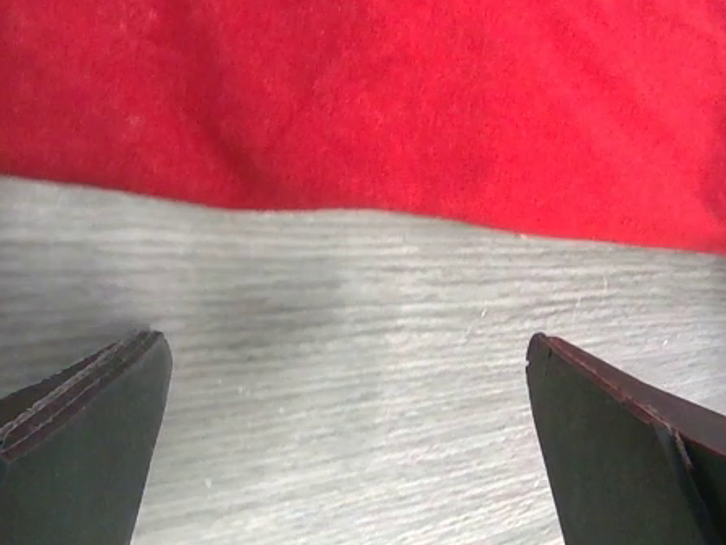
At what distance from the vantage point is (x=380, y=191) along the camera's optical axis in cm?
18.4

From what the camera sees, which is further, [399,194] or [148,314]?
[399,194]

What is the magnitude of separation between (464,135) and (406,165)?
0.081 feet

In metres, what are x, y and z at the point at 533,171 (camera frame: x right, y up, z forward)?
(0.058, 0.034, 0.218)

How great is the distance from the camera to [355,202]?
181 mm

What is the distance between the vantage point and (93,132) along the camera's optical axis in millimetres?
138

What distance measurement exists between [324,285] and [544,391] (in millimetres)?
68

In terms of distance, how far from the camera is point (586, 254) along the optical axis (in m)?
0.244

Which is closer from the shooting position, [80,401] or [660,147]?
[80,401]

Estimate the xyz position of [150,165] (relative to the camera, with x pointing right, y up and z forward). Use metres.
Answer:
(-0.049, 0.025, 0.146)

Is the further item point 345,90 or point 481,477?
point 481,477

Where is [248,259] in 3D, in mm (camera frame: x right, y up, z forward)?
(-30, 3, 165)

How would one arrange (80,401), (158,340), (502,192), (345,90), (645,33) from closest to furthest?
1. (80,401)
2. (158,340)
3. (345,90)
4. (502,192)
5. (645,33)

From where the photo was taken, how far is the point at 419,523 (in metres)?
0.209

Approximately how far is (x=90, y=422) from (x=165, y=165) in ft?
0.212

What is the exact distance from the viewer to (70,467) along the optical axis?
0.327 feet

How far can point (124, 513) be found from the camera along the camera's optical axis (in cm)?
12.3

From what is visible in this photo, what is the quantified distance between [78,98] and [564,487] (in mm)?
129

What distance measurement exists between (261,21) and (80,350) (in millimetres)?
89

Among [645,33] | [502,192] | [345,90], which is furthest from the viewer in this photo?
[645,33]

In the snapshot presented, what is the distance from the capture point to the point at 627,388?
0.109 metres

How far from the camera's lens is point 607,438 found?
0.105m
